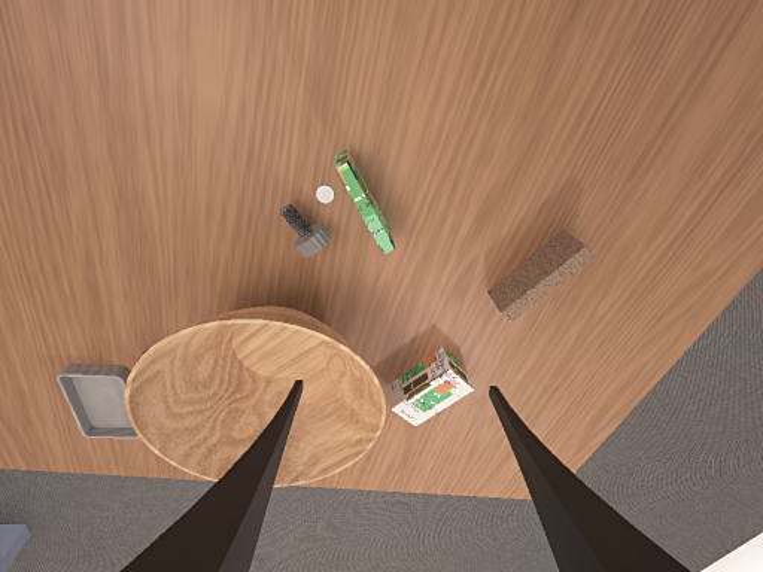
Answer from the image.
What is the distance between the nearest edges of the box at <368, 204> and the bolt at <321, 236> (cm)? Approx. 4.3 cm.
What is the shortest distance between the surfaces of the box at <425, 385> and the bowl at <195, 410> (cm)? Approx. 6.8 cm.
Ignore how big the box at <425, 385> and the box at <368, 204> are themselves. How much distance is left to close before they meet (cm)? Approx. 19.4 cm.
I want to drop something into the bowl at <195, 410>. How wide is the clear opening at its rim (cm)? Approx. 24.6 cm.
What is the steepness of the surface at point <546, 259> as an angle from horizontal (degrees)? Approx. 90°.
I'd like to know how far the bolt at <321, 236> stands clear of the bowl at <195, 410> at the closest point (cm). Approx. 5.6 cm.
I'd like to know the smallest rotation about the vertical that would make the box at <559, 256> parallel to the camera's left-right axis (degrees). Approx. 47°.
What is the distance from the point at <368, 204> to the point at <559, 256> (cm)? Approx. 22.3 cm.
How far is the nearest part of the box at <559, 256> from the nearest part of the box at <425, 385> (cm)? Approx. 9.8 cm.
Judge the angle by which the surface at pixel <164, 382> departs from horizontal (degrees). Approx. 61°.
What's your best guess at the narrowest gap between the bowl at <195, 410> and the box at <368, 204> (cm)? Approx. 9.0 cm.
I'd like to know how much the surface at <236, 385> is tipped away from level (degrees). Approx. 55°.
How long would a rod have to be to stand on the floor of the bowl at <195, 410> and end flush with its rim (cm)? Approx. 11.1 cm.
